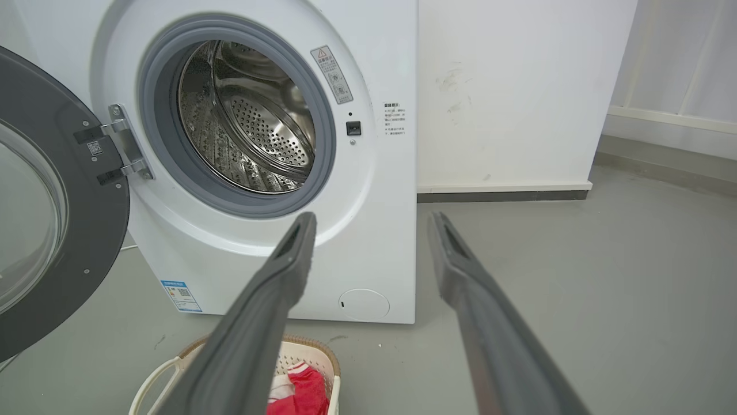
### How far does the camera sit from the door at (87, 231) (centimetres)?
That's 45.4 cm.

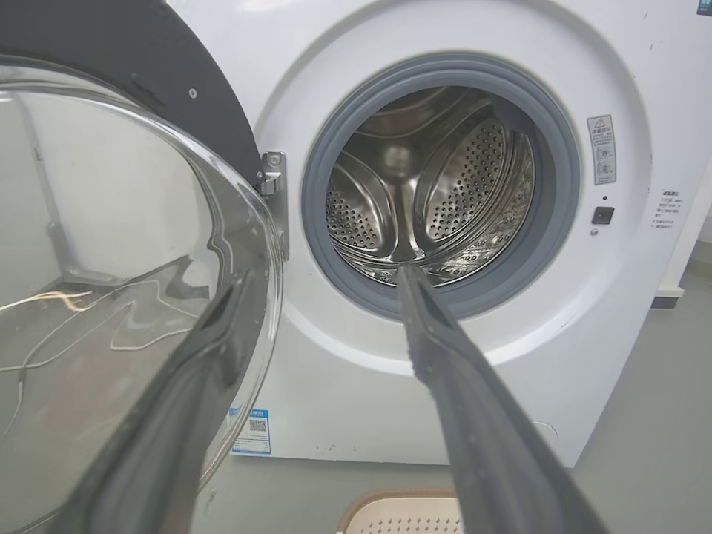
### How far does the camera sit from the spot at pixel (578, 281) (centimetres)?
That's 50.7 cm.

